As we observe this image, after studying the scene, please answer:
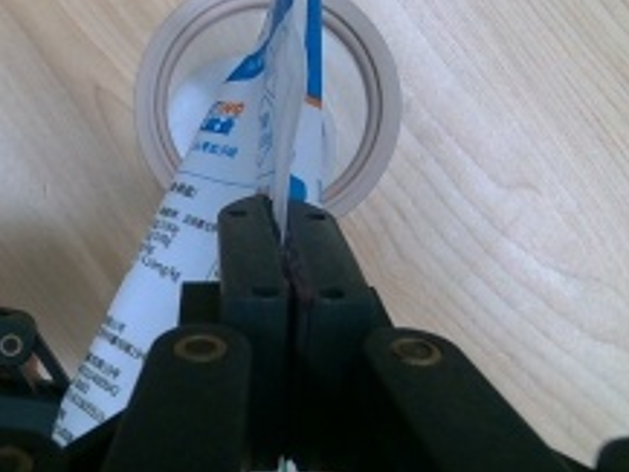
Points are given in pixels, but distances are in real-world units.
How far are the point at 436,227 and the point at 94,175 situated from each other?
15.3 cm

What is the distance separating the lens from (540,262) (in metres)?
0.298

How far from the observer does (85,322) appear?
10.50 inches

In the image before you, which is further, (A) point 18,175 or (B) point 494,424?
(A) point 18,175

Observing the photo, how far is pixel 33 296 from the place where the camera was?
263mm

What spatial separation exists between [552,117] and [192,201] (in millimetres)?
203

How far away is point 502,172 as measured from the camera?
0.965ft

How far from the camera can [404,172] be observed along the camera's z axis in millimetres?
287

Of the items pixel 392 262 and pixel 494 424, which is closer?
pixel 494 424

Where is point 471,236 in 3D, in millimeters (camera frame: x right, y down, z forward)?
(68, 0, 293)

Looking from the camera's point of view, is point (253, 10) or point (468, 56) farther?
point (468, 56)

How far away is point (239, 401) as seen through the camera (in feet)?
0.211

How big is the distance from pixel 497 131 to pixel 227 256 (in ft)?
0.745

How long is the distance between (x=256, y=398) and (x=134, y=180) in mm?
204

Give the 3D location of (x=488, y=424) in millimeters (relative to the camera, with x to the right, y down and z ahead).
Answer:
(17, 18, 65)

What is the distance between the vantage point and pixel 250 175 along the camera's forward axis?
148 mm

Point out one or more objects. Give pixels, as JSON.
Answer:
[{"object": "pale round ring", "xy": [163, 99]}]

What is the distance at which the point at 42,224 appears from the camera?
10.32 inches
